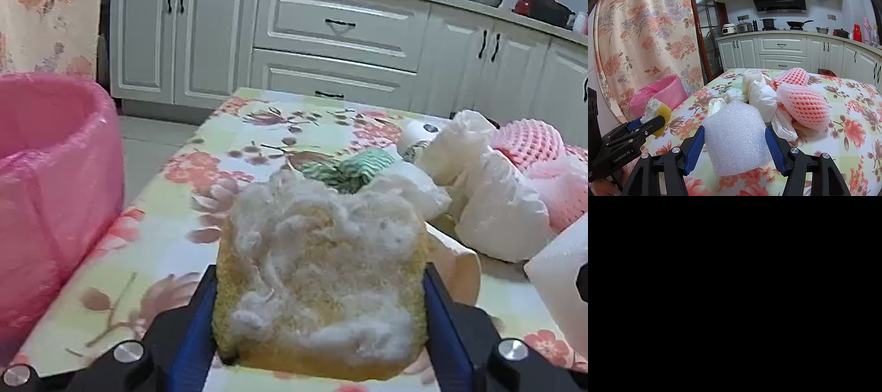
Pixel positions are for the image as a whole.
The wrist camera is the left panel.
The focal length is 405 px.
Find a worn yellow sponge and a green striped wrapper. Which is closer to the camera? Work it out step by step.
Worn yellow sponge: at (321, 273), depth ≈ 10.6 cm
Green striped wrapper: at (355, 166), depth ≈ 31.9 cm
Depths: 10.6 < 31.9
Closer to the camera: worn yellow sponge
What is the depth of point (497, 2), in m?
1.696
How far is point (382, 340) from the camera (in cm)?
9.4
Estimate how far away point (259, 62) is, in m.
1.755
